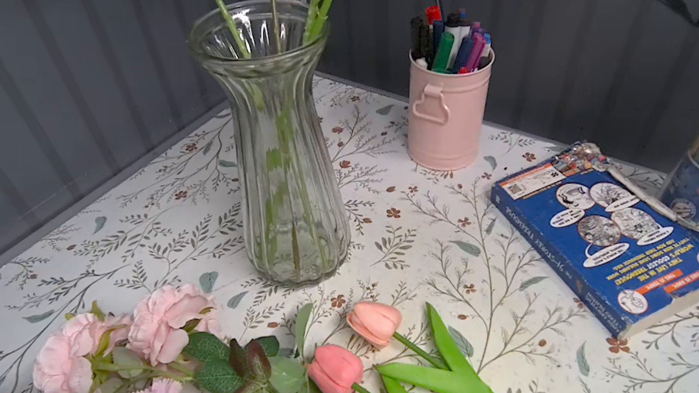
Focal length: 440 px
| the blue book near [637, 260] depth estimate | 399 mm. |
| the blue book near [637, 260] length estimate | 197 mm. |
